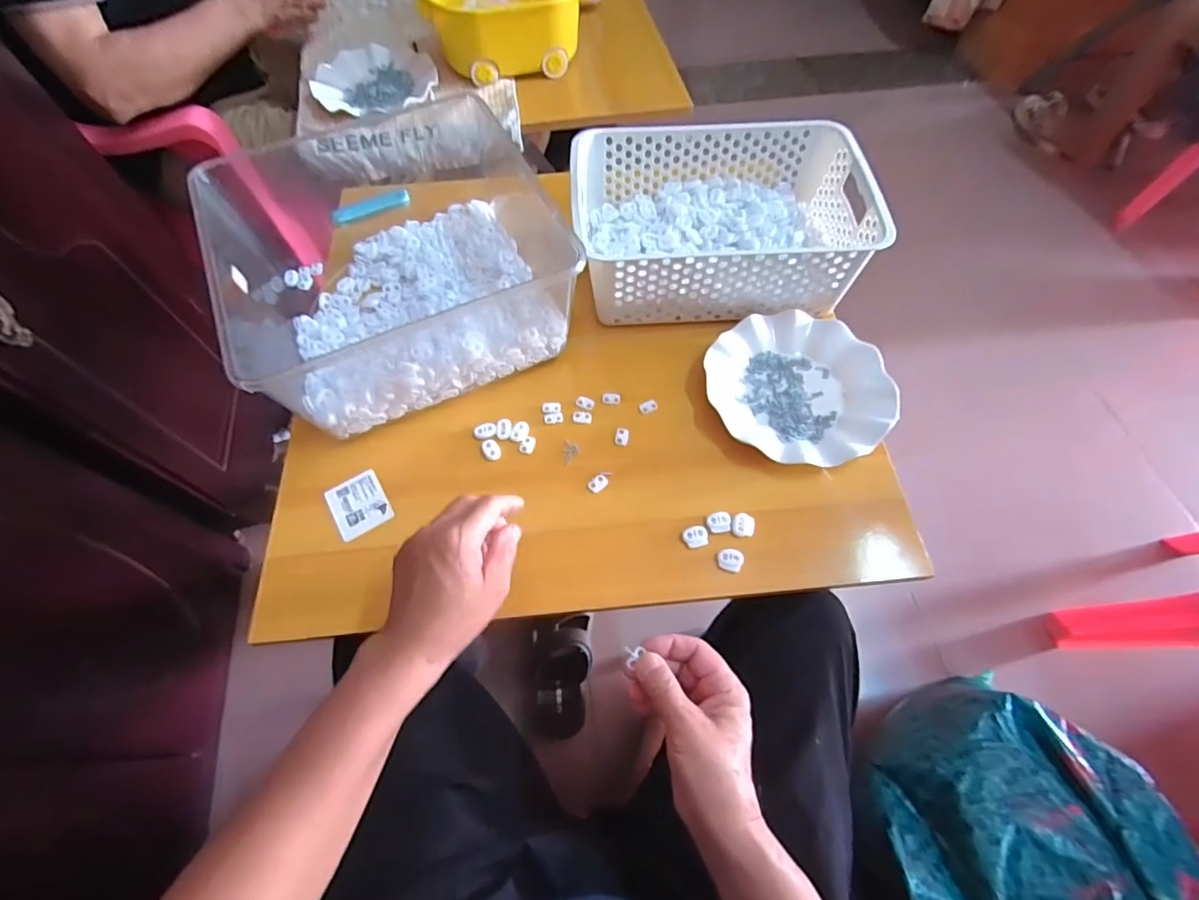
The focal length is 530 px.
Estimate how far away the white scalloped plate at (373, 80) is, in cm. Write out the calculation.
Edges: (310, 94), (435, 66)
True span ≈ 20.1 cm
Span in pixels = √((435 - 310)² + (94 - 66)²) = 128 px
Depth = focal length × true span / span in pixels = 530 × 20.1 / 128 = 83.2 cm
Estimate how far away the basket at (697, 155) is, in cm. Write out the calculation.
Edges: (573, 228), (889, 212)
True span ≈ 35.4 cm
Span in pixels = √((889 - 573)² + (228 - 212)²) = 316 px
Depth = focal length × true span / span in pixels = 530 × 35.4 / 316 = 59.4 cm
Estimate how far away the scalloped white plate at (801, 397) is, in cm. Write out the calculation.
Edges: (705, 388), (898, 388)
True span ≈ 20.0 cm
Span in pixels = 898 - 705 = 193 px
Depth = focal length × true span / span in pixels = 530 × 20.0 / 193 = 54.9 cm
